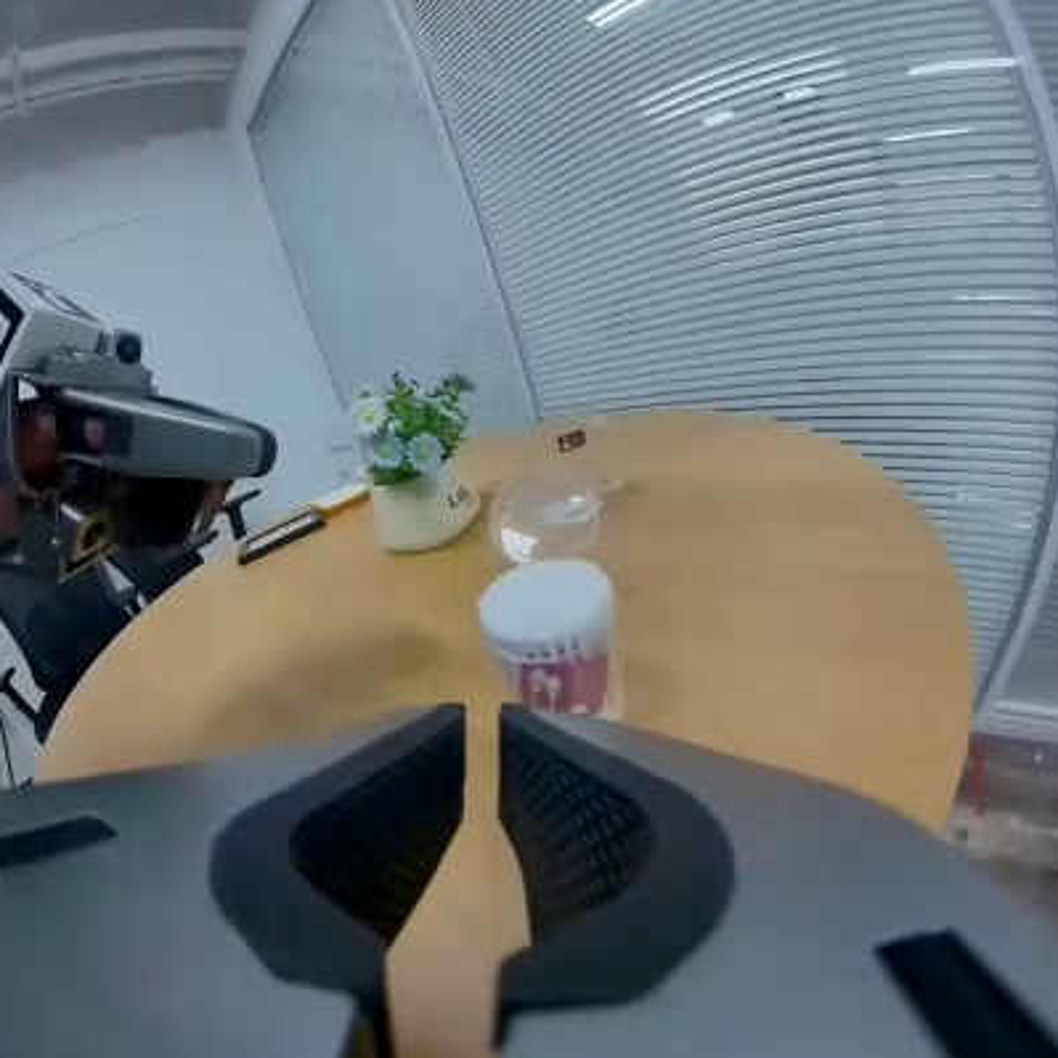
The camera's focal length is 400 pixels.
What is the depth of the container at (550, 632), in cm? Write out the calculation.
Actual size: about 5.0 cm
Edge pixels: (486, 637), (613, 637)
Apparent size = 613 - 486 = 127 px
Depth = focal length * actual size / apparent size = 400 * 5.0 / 127 = 15.7 cm
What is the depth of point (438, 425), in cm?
39.6
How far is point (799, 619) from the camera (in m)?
0.182
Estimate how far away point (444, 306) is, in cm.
107.4
